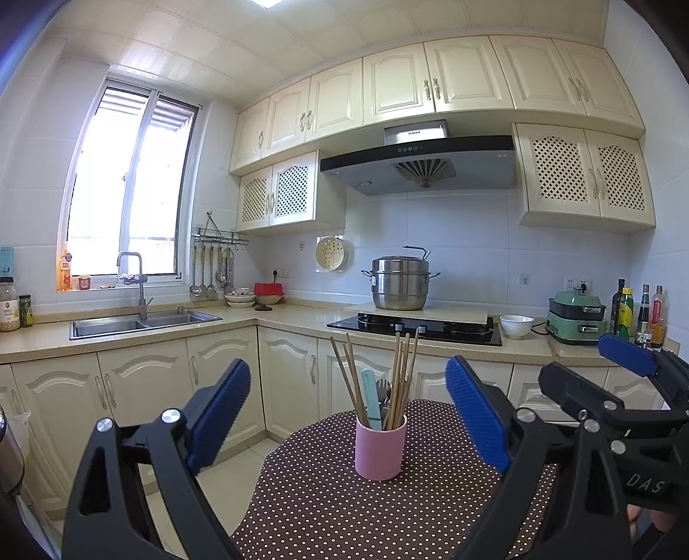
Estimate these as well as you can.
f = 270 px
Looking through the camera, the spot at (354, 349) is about 105.2 centimeters away.
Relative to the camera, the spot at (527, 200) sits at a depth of 87.3 centimeters.
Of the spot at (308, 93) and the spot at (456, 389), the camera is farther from the spot at (308, 93).
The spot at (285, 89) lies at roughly 137.6 centimeters from the camera.
